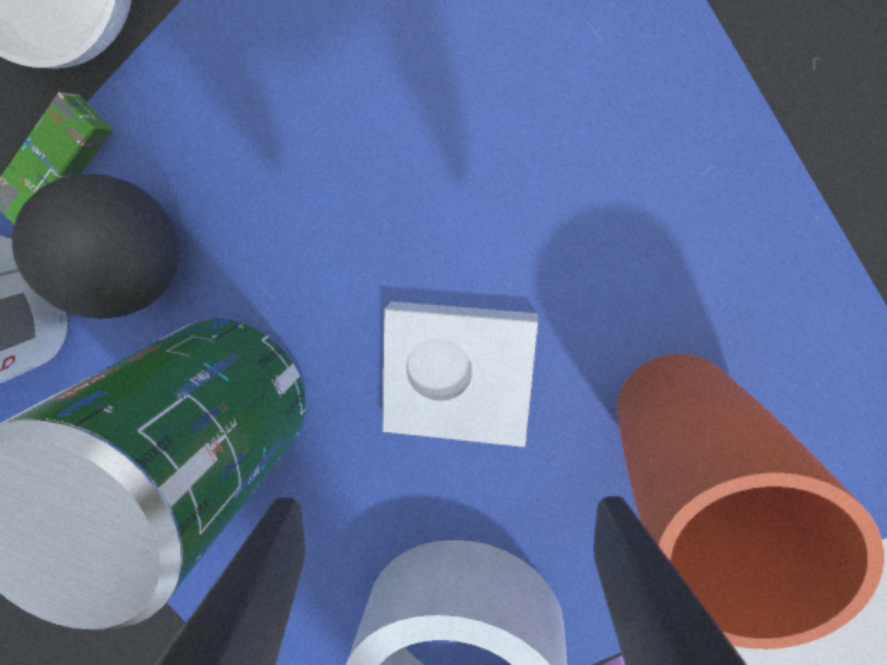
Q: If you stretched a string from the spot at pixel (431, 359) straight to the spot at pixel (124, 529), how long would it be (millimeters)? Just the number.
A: 127
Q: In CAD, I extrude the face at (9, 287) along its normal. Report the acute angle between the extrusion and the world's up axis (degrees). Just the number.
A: 90
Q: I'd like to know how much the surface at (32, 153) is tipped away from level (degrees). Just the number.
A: 0
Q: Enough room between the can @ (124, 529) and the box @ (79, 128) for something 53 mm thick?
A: Yep
